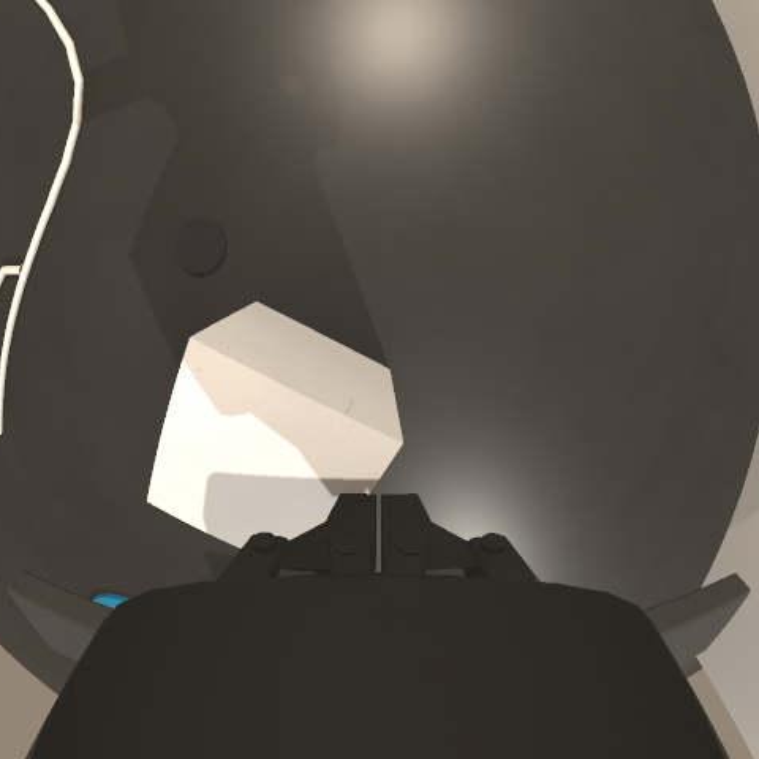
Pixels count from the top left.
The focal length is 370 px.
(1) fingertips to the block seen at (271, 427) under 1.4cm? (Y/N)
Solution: N
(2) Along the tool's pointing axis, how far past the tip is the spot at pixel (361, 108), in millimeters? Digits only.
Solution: 53
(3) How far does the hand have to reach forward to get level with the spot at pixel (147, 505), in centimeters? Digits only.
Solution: 5.6
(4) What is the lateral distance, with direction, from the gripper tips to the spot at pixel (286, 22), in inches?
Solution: left by 1.3
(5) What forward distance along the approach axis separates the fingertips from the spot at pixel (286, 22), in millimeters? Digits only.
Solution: 50
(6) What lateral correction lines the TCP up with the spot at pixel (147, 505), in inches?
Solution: left by 4.5
